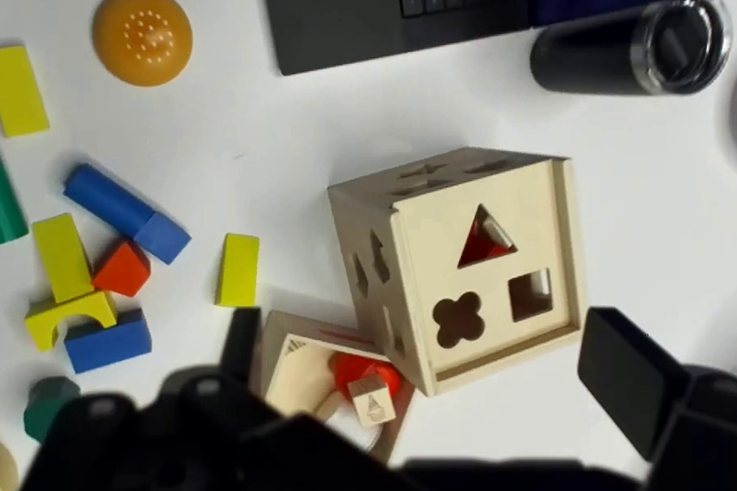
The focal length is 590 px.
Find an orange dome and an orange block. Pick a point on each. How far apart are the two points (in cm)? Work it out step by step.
Orange dome: at (142, 35), depth ≈ 42.2 cm
Orange block: at (124, 270), depth ≈ 45.5 cm
Difference in the image plane ≈ 16.9 cm
Depth difference = 45.5 - 42.2 = 3.3 cm
Straight-line distance = √(difference in the image plane² + depth difference²) = √(16.9² + 3.3²) = 17.2 cm
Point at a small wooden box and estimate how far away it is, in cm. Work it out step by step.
Pixel: (494, 280)
Edge pixels: (351, 296), (577, 239)
Size in the image = √((577 - 351)² + (296 - 239)²) = 233 px
Actual size ≈ 18.9 cm
Depth = focal length × actual size / size in the image = 590 × 18.9 / 233 = 47.9 cm
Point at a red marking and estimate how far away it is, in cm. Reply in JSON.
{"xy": [344, 335], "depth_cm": 52.2}
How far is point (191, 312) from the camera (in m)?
0.505
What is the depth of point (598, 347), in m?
0.150
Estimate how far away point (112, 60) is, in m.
0.427
